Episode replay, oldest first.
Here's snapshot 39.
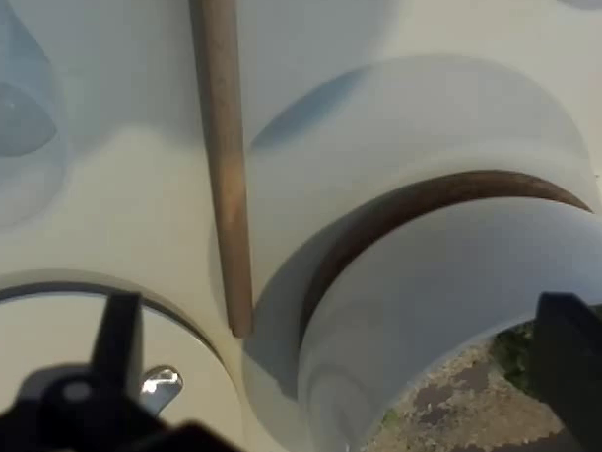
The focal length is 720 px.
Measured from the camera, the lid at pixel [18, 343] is 37 cm away.
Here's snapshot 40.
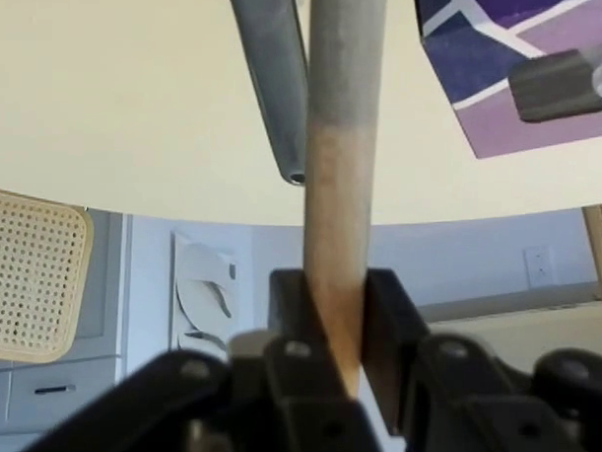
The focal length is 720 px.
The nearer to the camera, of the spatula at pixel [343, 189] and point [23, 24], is the spatula at pixel [343, 189].
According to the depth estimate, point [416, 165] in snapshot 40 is 70 cm from the camera.
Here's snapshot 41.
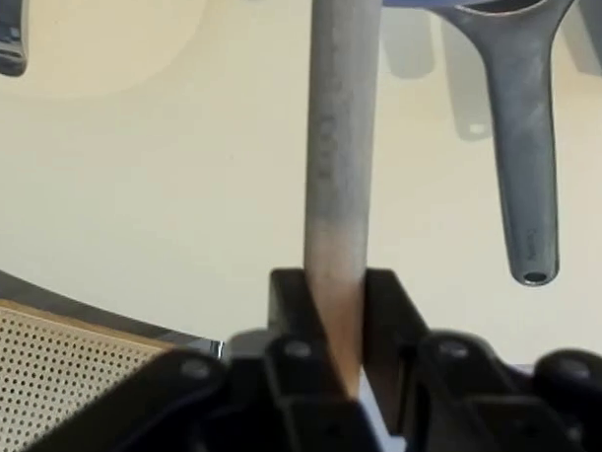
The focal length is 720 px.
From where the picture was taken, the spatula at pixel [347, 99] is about 15 cm away.
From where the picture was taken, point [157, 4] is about 39 cm away.
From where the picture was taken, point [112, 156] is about 51 cm away.
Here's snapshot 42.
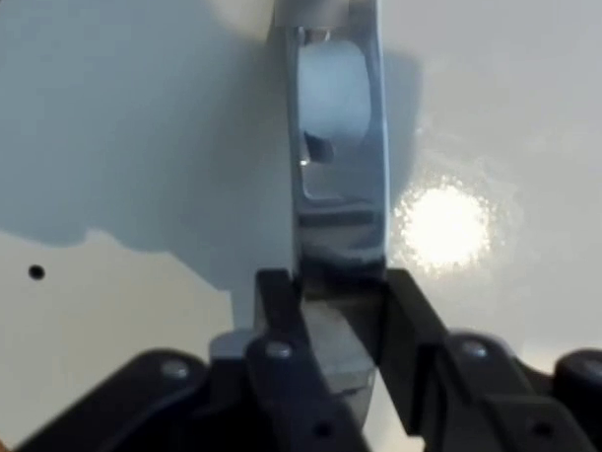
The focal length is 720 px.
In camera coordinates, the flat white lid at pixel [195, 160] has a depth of 19 cm.
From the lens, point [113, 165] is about 18 cm away.
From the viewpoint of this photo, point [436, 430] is 13 cm away.
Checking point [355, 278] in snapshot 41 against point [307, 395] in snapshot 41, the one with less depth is point [307, 395] in snapshot 41.
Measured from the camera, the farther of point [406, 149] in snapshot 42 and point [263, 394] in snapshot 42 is point [406, 149] in snapshot 42.
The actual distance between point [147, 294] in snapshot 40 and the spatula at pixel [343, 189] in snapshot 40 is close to 198 cm.
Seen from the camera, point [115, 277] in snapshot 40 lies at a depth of 202 cm.
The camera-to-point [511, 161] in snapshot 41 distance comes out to 33 cm.
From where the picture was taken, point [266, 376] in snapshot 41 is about 12 cm away.
